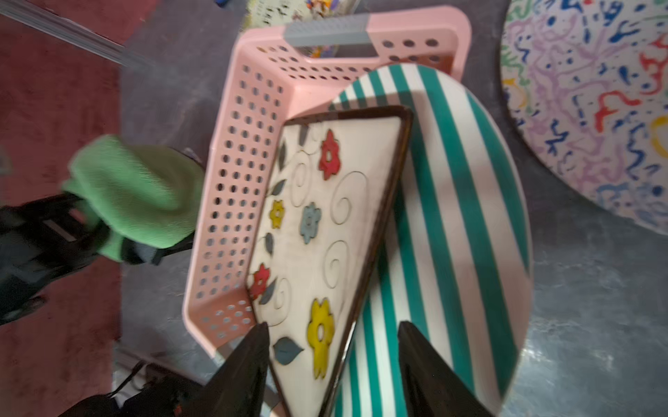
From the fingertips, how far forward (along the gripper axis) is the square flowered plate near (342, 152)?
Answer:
11.5 centimeters
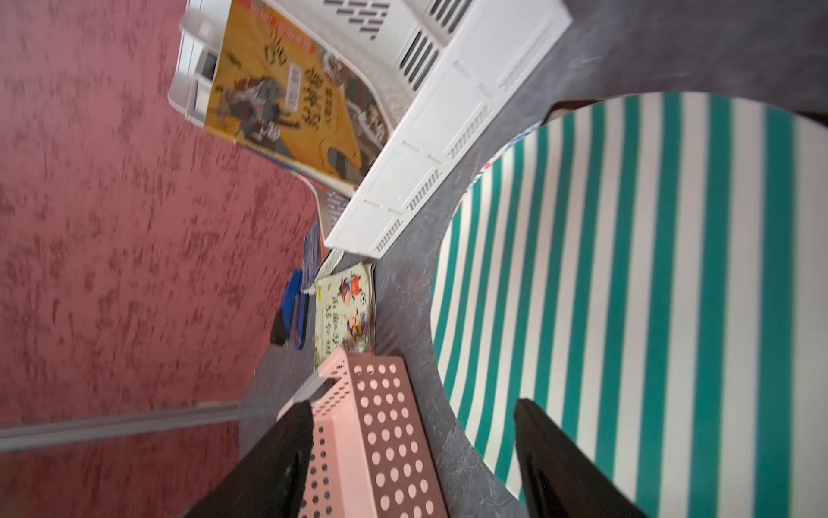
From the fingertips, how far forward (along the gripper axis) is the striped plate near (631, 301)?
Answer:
7.7 centimeters
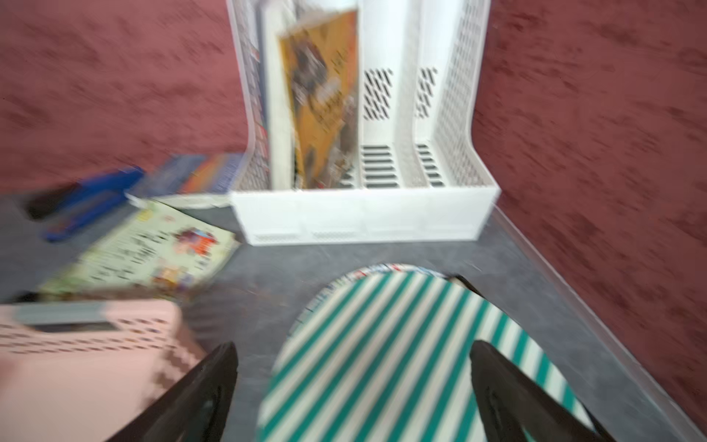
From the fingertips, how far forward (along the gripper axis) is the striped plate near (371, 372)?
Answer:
7.7 centimeters
